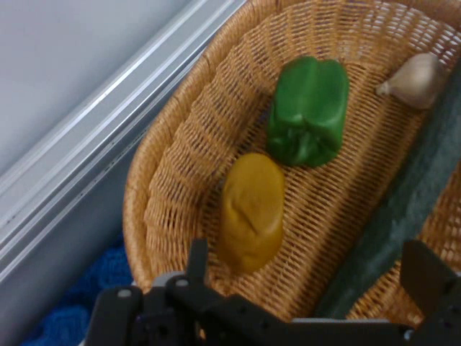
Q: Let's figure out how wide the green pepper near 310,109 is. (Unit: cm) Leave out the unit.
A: 5.8
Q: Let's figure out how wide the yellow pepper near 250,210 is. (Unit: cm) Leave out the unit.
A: 4.6
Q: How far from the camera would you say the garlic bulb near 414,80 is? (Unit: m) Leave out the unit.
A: 0.383
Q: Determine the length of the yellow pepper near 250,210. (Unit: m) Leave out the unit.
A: 0.091
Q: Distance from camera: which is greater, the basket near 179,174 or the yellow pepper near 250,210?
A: basket
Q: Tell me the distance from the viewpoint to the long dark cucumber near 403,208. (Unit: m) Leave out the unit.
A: 0.313
